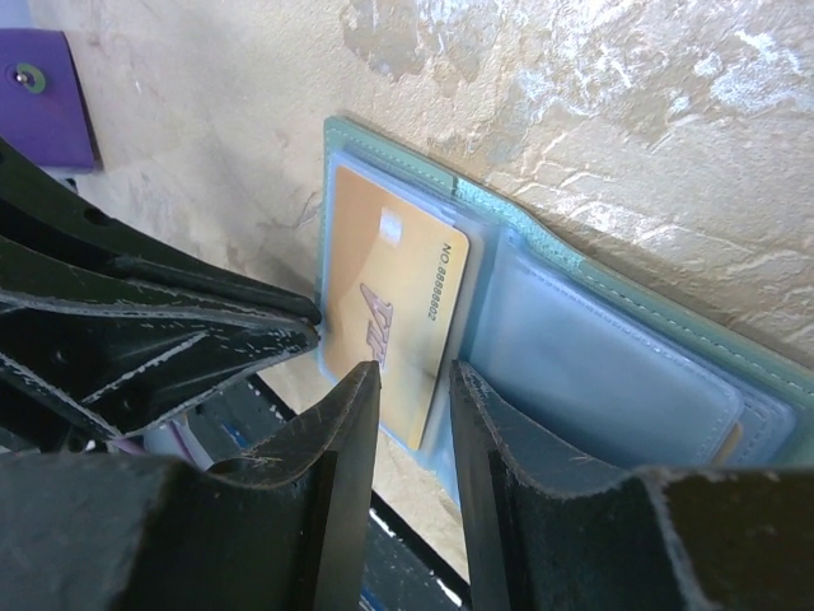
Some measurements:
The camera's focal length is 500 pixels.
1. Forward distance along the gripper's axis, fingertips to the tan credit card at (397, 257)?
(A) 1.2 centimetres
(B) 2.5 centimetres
(B)
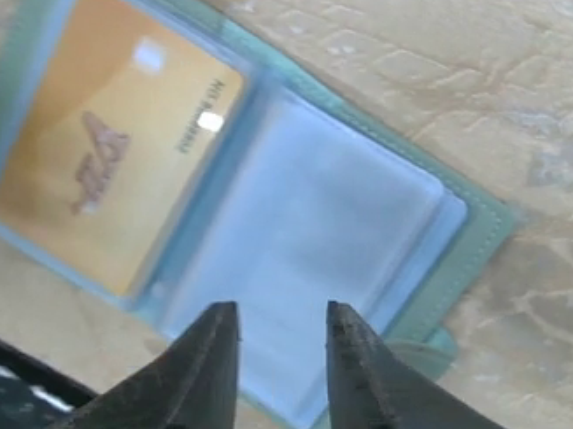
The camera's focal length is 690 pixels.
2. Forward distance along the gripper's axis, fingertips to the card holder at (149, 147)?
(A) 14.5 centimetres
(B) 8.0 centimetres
(B)
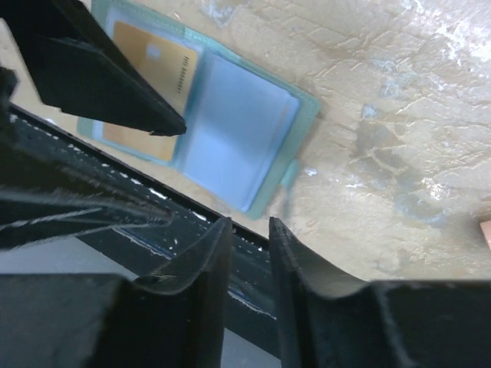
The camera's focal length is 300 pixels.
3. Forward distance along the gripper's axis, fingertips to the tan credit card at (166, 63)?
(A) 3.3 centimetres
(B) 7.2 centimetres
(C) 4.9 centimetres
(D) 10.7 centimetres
(D)
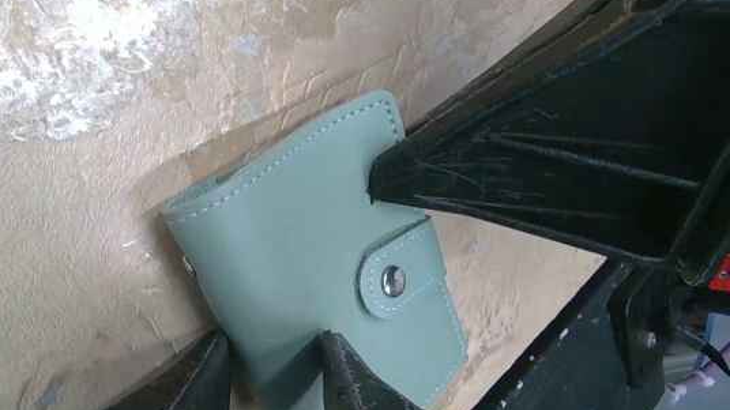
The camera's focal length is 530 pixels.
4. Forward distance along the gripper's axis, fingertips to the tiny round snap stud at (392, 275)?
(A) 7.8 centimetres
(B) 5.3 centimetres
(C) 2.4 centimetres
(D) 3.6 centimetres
(C)
